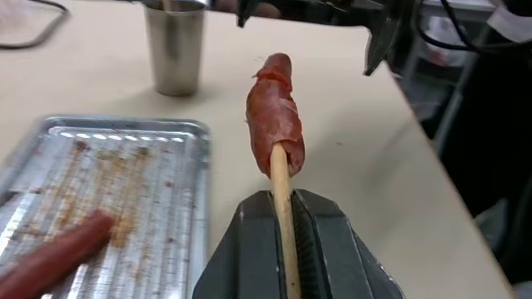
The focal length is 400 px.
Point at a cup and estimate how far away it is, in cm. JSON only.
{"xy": [175, 31], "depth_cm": 38.1}
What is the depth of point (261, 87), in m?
0.159
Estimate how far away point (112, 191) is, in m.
0.278
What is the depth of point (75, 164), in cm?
30.0
